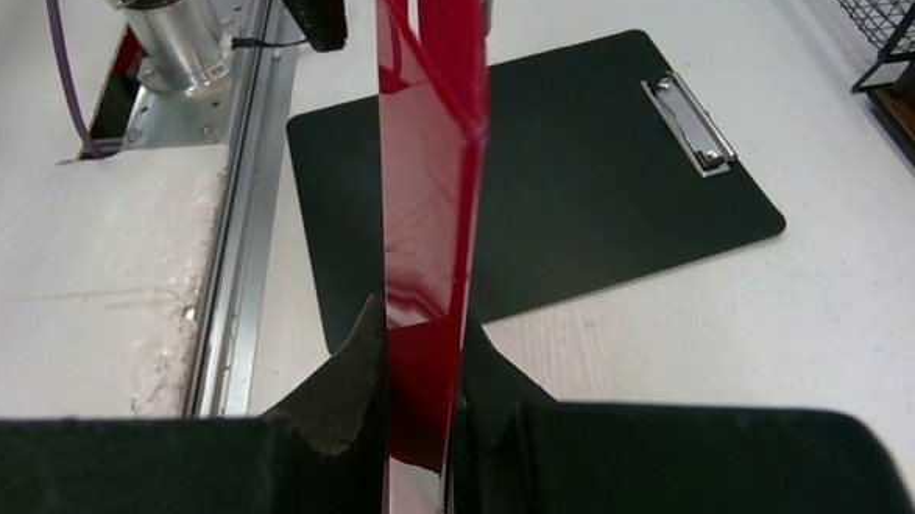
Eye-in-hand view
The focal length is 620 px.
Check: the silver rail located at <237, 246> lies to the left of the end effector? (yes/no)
Yes.
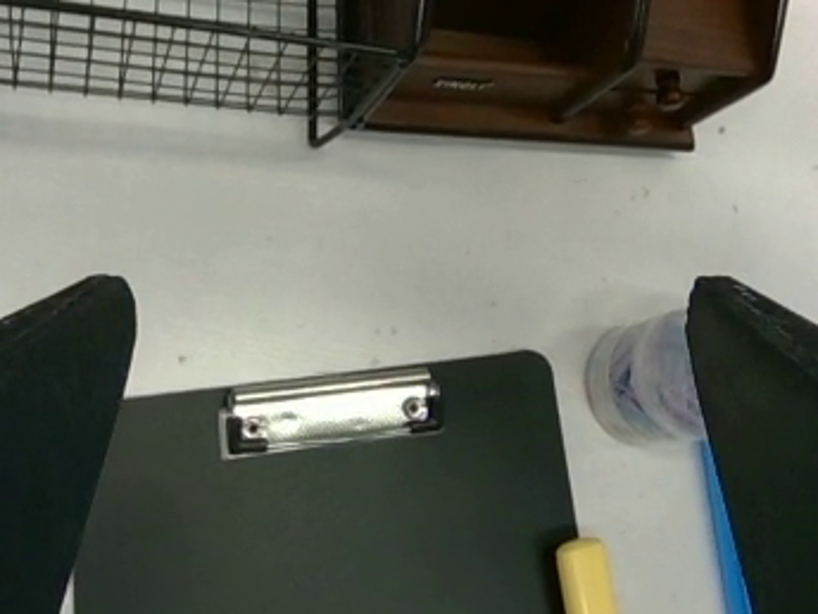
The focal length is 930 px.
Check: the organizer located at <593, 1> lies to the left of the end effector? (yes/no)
No.
